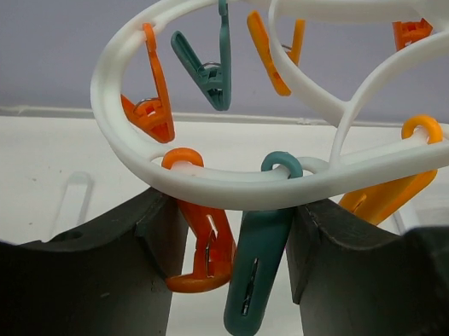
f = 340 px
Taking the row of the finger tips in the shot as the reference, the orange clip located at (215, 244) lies below it.
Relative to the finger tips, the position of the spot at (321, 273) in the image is lower.
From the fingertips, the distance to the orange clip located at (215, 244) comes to 1.4 inches.
